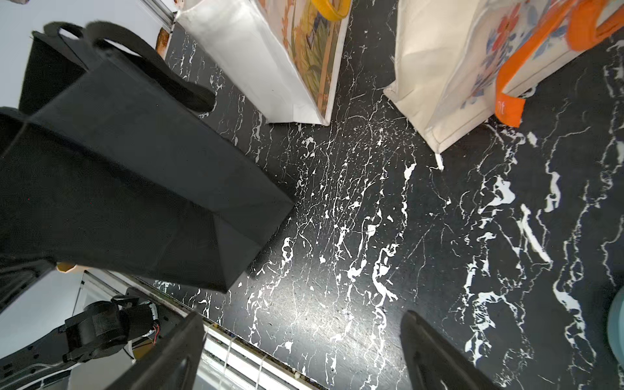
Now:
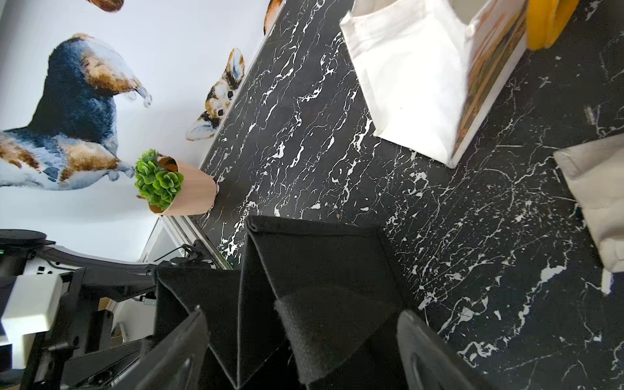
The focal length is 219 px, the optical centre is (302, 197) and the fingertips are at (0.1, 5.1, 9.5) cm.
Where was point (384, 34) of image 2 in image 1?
[218, 24]
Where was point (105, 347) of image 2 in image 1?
out of view
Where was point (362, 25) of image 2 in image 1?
[194, 17]
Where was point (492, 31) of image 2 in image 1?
[287, 6]
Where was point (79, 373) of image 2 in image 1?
out of view
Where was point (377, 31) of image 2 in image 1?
[208, 21]
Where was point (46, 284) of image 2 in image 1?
out of view
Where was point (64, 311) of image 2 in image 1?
out of view
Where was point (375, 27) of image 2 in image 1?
[205, 18]
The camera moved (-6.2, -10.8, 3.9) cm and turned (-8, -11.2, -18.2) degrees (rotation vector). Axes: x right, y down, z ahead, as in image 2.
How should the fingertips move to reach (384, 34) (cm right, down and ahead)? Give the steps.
Match in image 1: (218, 24)
Lens distortion: small
With the camera's turn undone = (218, 24) rotated by (8, 11.2, 18.2) degrees = (323, -38)
Shift in y = -38 − 34 = -72 px
Pixels from centre = -38 − 197 = -235 px
Depth = (focal length × move down − pixels from centre × move ahead) / shift = (219 × (-10.8) − (-235) × 3.9) / (-72) = (-2365.2 − (-916.5)) / (-72) = -1448.7 / (-72) = 20.1 cm
Right of the camera ≈ 7.6 cm
Down from the camera ≈ -14.0 cm
From the fingertips = (right, down, depth) − fingertips = (7.6, -14.0, 20.1) − (0.1, 5.1, 9.5) = (7.5, -19.1, 10.6) cm
Would the fingertips close on that exact spot? no
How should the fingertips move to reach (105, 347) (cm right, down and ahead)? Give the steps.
Match in image 1: out of view, so can't triangulate
Depth ≈ 23.1 cm
Right of the camera ≈ -20.9 cm
Down from the camera ≈ 14.8 cm
From the fingertips = (right, down, depth) − fingertips = (-20.9, 14.8, 23.1) − (0.1, 5.1, 9.5) = (-21.0, 9.7, 13.6) cm
Would the fingertips close on that exact spot? no
